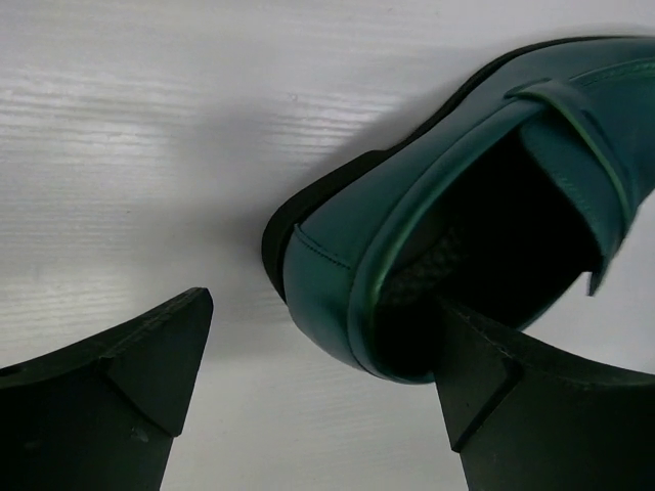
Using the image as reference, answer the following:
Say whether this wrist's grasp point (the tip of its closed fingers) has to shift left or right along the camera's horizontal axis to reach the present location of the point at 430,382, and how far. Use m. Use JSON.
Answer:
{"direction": "right", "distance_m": 0.042}

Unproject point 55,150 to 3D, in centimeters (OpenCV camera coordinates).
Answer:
(-12.3, -4.5, 17.7)

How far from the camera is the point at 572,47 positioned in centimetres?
21.2

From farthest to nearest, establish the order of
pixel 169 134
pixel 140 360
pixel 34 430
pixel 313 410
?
1. pixel 313 410
2. pixel 169 134
3. pixel 140 360
4. pixel 34 430

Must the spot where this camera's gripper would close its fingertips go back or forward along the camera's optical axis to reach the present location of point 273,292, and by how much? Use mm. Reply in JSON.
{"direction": "forward", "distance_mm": 74}

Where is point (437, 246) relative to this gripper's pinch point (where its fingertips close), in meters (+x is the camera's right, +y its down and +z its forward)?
(0.060, -0.019, 0.055)

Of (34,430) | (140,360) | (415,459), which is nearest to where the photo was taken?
(34,430)

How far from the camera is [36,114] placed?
6.74 inches

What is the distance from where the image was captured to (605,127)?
17.3 cm

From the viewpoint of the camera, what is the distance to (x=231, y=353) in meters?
0.225

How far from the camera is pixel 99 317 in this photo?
200 mm

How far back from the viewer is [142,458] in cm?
9.7

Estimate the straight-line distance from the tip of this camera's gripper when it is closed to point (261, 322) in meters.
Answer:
0.087

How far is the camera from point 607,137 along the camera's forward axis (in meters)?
0.171

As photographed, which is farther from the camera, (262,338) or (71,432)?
(262,338)

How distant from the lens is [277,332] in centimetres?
23.0

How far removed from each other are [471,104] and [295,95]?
8.6 cm

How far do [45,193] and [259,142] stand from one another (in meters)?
0.100

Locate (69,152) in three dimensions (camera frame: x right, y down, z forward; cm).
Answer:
(-11.8, -4.4, 17.8)

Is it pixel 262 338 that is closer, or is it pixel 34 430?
pixel 34 430

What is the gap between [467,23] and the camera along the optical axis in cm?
21.6

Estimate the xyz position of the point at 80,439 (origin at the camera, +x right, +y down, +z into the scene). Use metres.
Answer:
(-0.047, 0.035, 0.074)

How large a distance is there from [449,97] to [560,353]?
176 mm

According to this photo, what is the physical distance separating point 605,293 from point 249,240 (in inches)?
10.64

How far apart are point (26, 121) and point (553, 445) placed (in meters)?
0.217

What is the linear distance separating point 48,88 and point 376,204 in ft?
0.491

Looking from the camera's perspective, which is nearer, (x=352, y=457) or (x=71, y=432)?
(x=71, y=432)
